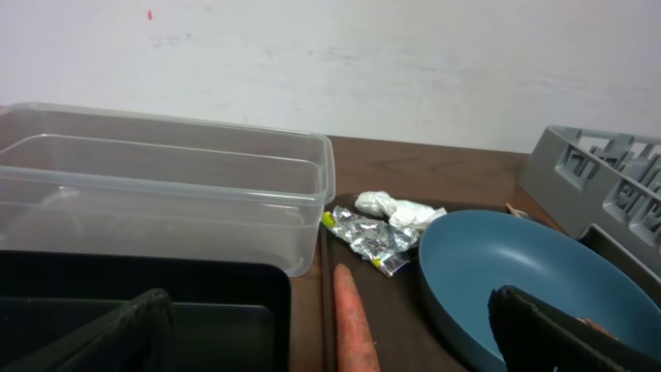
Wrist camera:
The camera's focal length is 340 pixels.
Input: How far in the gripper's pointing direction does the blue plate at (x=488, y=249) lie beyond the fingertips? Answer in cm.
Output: 22.7 cm.
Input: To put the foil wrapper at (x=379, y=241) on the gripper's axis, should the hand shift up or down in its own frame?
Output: The gripper should go down.
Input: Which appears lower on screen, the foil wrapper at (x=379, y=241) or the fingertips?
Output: In the image, the fingertips appear lower than the foil wrapper at (x=379, y=241).
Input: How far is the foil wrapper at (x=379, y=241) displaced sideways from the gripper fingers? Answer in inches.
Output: From here, 1.9 in to the right.
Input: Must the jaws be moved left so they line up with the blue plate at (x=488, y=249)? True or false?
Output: False.
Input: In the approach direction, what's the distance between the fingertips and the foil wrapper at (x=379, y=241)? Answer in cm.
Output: Approximately 21.8 cm.
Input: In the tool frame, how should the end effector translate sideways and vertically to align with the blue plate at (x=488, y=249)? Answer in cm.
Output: Shift 16.9 cm to the right and 15.0 cm down.
